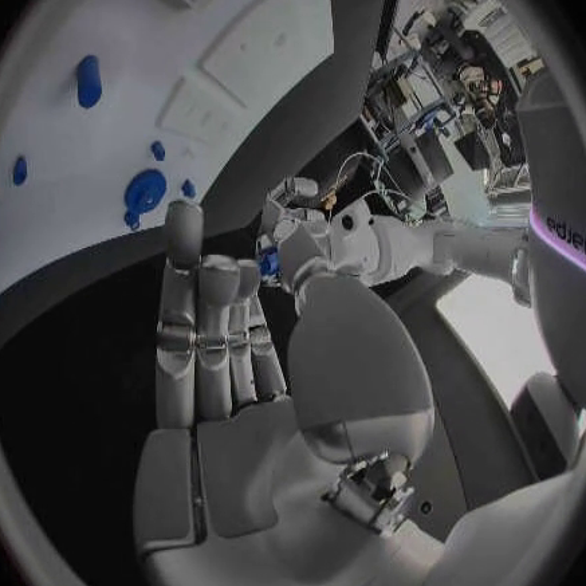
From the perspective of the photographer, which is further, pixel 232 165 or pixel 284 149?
pixel 284 149

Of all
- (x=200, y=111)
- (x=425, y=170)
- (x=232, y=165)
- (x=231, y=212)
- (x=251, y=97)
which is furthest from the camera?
(x=425, y=170)

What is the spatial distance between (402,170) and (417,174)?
0.361 ft

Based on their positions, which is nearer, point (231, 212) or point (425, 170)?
point (231, 212)

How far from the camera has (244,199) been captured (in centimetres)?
51.3

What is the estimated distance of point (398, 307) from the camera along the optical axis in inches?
100.62

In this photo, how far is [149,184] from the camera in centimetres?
16.6

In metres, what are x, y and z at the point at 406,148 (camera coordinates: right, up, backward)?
(0.784, 0.792, -0.946)

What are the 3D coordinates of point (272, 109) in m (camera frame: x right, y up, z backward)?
(-0.032, 0.250, -0.245)

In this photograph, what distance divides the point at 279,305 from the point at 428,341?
1923 millimetres

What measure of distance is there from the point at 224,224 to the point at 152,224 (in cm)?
32.4

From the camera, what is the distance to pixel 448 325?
1702 millimetres

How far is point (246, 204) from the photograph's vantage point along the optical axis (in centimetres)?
56.0

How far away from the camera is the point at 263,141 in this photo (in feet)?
1.046

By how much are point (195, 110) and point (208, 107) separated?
1.8 centimetres

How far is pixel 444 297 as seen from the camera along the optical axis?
76.12 inches

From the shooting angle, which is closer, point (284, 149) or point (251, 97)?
point (251, 97)

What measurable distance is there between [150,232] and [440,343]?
259.1 cm

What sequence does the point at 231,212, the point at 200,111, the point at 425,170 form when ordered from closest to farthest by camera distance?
the point at 200,111 < the point at 231,212 < the point at 425,170

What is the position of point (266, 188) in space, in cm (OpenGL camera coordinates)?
(-8.9, 28.4, -56.8)

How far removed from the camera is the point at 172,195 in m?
0.239

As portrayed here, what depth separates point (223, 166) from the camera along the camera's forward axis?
0.295 m

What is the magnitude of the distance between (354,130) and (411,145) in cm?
40.5
